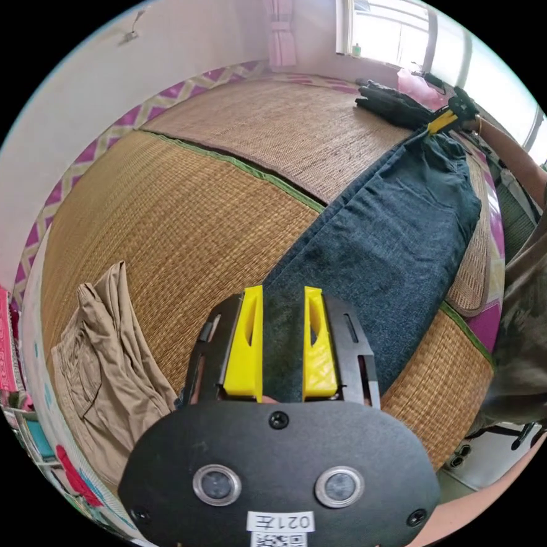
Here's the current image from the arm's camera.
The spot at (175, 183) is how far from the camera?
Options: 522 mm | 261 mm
522 mm
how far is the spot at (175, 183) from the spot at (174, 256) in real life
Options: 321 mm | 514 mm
321 mm
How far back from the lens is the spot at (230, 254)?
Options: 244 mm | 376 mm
376 mm
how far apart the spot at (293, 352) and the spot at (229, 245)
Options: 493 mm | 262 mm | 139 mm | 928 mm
262 mm
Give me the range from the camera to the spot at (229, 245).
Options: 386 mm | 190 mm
386 mm
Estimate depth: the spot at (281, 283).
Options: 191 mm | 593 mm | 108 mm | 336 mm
336 mm
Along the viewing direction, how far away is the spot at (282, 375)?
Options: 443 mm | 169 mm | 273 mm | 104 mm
273 mm
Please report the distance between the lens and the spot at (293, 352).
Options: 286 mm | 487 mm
286 mm
